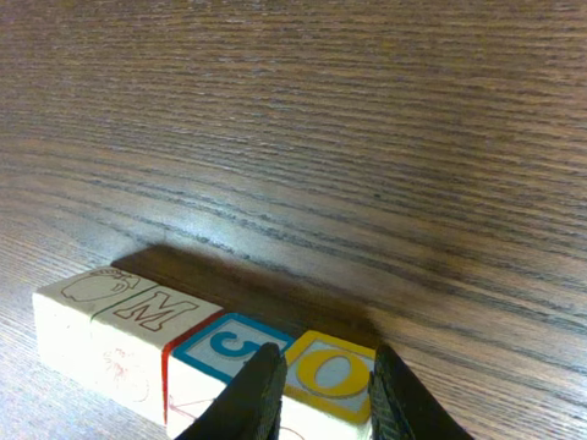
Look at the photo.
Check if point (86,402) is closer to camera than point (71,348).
No
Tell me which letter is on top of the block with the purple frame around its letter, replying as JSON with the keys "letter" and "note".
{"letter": null, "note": "No block has a purple frame; the coloured frames on top of the blocks are blue and yellow."}
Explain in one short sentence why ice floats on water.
Ice floats because water expands as it freezes, making ice less dense than liquid water.
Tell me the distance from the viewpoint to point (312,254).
12.1 cm
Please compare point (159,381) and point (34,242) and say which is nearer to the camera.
Point (159,381)
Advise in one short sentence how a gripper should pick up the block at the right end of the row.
Grip it gently by two opposite sides and lift straight up so the neighbouring block isn't knocked.
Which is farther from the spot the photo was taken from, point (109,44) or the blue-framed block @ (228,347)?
Point (109,44)
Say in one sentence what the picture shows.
A row of decorated toy blocks sits on a dark wood-grain surface, with the dark tips of a gripper at the bottom edge.
